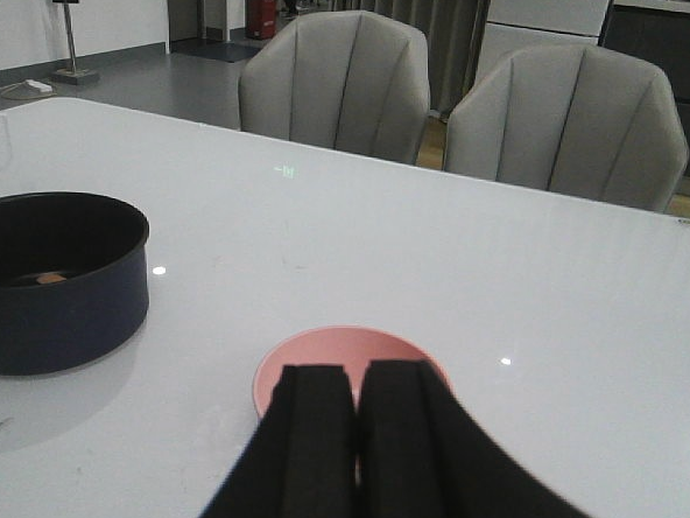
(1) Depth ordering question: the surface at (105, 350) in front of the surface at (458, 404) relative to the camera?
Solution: No
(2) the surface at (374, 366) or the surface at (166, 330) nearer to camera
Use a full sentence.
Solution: Comparing how far the surface at (374, 366) and the surface at (166, 330) are from the camera, the nearer is the surface at (374, 366).
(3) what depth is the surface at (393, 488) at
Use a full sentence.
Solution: The distance between the lens and the surface at (393, 488) is 3.0 in.
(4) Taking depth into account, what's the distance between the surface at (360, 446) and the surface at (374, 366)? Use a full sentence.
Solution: The surface at (374, 366) lies at a distance from the surface at (360, 446) of about 0.8 in.
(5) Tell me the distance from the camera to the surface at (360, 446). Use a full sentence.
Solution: From the lens, the surface at (360, 446) is about 3.5 in away.
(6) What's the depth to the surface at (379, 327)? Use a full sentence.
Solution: In this image, the depth of the surface at (379, 327) is roughly 21.6 in.
